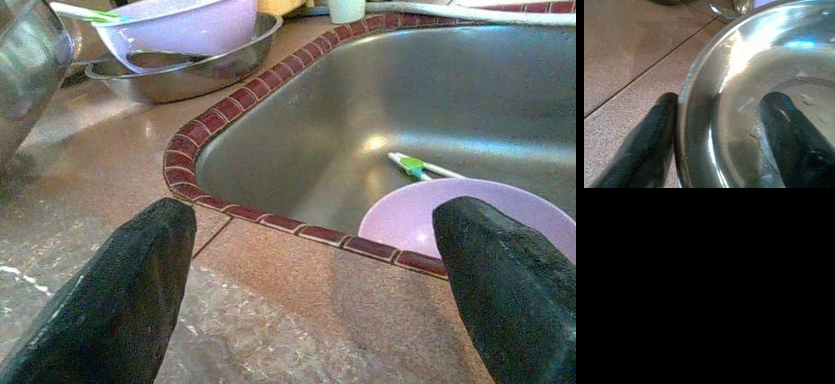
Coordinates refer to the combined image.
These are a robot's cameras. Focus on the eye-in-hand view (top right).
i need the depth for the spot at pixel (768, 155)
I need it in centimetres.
It's about 9.8 cm away.
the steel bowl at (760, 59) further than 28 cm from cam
No.
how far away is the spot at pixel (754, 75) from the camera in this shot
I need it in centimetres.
Estimated at 12.9 cm.
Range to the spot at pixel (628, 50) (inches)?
About 5.9 in from the camera.
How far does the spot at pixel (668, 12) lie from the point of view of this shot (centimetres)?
The camera is 20.6 cm from the spot at pixel (668, 12).
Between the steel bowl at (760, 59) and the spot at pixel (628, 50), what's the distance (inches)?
I'd say 4.8 in.
